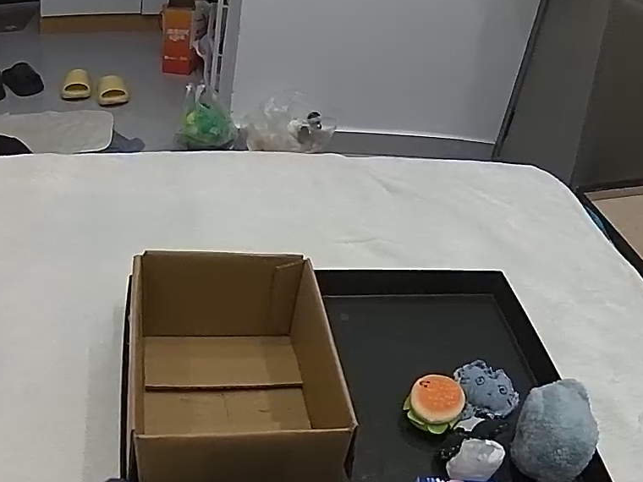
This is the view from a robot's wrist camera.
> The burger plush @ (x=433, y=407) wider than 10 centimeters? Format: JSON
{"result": false}
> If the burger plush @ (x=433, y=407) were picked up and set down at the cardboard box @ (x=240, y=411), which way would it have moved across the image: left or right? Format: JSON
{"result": "left"}
